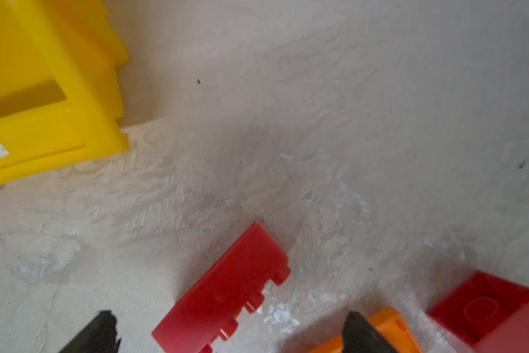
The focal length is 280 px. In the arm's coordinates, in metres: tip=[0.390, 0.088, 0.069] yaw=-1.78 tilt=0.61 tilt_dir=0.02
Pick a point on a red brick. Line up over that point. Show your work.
Red brick: pixel (220, 300)
Going straight down, the gripper lands at: (234, 313)
Gap right in the image: about -0.006 m
Gap up in the image: about 0.004 m
Image right, in the arm's axes = (cos(yaw), sin(yaw)) = (cos(-1.78), sin(-1.78)) = (-0.208, -0.978)
Image up, in the arm's axes = (-sin(yaw), cos(yaw)) = (0.978, -0.208)
Move = gap right * image right + gap up * image up = -0.006 * (-0.208, -0.978) + 0.004 * (0.978, -0.208) = (0.005, 0.005) m
Target = tip + move = (0.390, 0.088) + (0.005, 0.005) = (0.395, 0.093) m
Length of the move = sqrt(0.005^2 + 0.005^2) = 0.007 m
Lined up before the move (within 0.02 m)? 0.007 < 0.02, so yes
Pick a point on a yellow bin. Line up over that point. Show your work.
Yellow bin: pixel (12, 165)
Going straight down, the gripper lands at: (234, 313)
Gap right in the image: about -0.101 m
Gap up in the image: about 0.060 m
Image right, in the arm's axes = (cos(yaw), sin(yaw)) = (cos(-1.78), sin(-1.78)) = (-0.208, -0.978)
Image up, in the arm's axes = (-sin(yaw), cos(yaw)) = (0.978, -0.208)
Move = gap right * image right + gap up * image up = -0.101 * (-0.208, -0.978) + 0.060 * (0.978, -0.208) = (0.080, 0.086) m
Target = tip + move = (0.390, 0.088) + (0.080, 0.086) = (0.470, 0.174) m
Length of the move = sqrt(0.080^2 + 0.086^2) = 0.117 m
Lined up before the move (within 0.02 m)? 0.117 >= 0.02, so no
